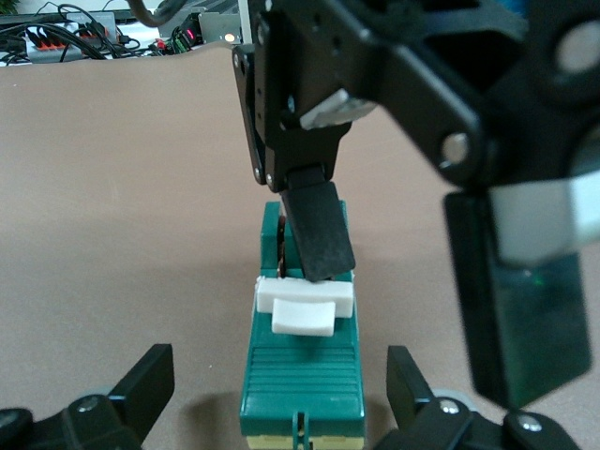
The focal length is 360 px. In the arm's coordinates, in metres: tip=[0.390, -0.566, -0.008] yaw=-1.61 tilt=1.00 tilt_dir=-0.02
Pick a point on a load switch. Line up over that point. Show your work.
Load switch: pixel (302, 361)
Going straight down, the gripper lands at: (280, 366)
Offset right in the image ≈ 0.011 m
Offset up in the image ≈ -0.016 m
Image right, in the arm's axes = (cos(yaw), sin(yaw)) = (cos(-1.61), sin(-1.61)) = (-0.039, -0.999)
Image up, in the arm's axes = (-sin(yaw), cos(yaw)) = (0.999, -0.039)
Move = offset right × image right + offset up × image up = 0.011 × (-0.039, -0.999) + (-0.016) × (0.999, -0.039) = (-0.016, -0.010) m
Goal = tip + move = (0.390, -0.566) + (-0.016, -0.010) = (0.374, -0.576) m
Length of the move = √((-0.016)² + (-0.010)²) = 0.019 m
Lined up before moving (within 0.02 m)? 0.019 < 0.02, so yes
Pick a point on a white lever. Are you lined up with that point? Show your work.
White lever: pixel (304, 304)
Going straight down, the gripper lands at: (280, 366)
Offset right in the image ≈ 0.013 m
Offset up in the image ≈ 0.002 m
Image right, in the arm's axes = (cos(yaw), sin(yaw)) = (cos(-1.61), sin(-1.61)) = (-0.039, -0.999)
Image up, in the arm's axes = (-sin(yaw), cos(yaw)) = (0.999, -0.039)
Move = offset right × image right + offset up × image up = 0.013 × (-0.039, -0.999) + 0.002 × (0.999, -0.039) = (0.001, -0.013) m
Goal = tip + move = (0.390, -0.566) + (0.001, -0.013) = (0.391, -0.579) m
Length of the move = √(0.001² + (-0.013)²) = 0.013 m
Lined up (within 0.02 m)? 0.013 < 0.02, so yes
